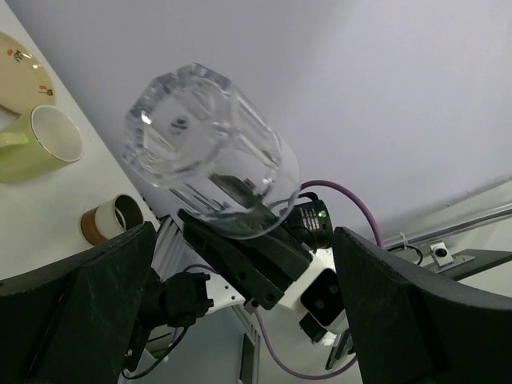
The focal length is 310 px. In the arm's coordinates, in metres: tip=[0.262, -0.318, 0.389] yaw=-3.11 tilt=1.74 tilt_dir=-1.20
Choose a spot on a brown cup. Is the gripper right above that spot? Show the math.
Brown cup: pixel (113, 218)
Going straight down, the gripper lands: left of the image
Gap right in the image ≈ 0.070 m
Gap up in the image ≈ 0.308 m
Image right, in the arm's axes = (cos(yaw), sin(yaw)) = (cos(-3.11), sin(-3.11)) = (-1.000, -0.032)
Image up, in the arm's axes = (-sin(yaw), cos(yaw)) = (0.032, -1.000)
Move = gap right · image right + gap up · image up = 0.070 · (-1.000, -0.032) + 0.308 · (0.032, -1.000) = (-0.060, -0.310) m
Goal = tip + move = (0.262, -0.318) + (-0.060, -0.310) = (0.202, -0.628) m
Distance to move = √((-0.060)² + (-0.310)²) = 0.316 m
Lined up (within 0.02 m)? 0.316 ≥ 0.02, so no
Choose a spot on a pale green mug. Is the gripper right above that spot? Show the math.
Pale green mug: pixel (36, 144)
Going straight down, the gripper lands: left of the image
Gap right in the image ≈ -0.083 m (measured parallel to the ground, though from here the point appears right of the landing spot)
Gap up in the image ≈ 0.246 m
Image right, in the arm's axes = (cos(yaw), sin(yaw)) = (cos(-3.11), sin(-3.11)) = (-1.000, -0.032)
Image up, in the arm's axes = (-sin(yaw), cos(yaw)) = (0.032, -1.000)
Move = gap right · image right + gap up · image up = -0.083 · (-1.000, -0.032) + 0.246 · (0.032, -1.000) = (0.091, -0.243) m
Goal = tip + move = (0.262, -0.318) + (0.091, -0.243) = (0.353, -0.561) m
Distance to move = √(0.091² + (-0.243)²) = 0.259 m
Lined up (within 0.02 m)? 0.259 ≥ 0.02, so no
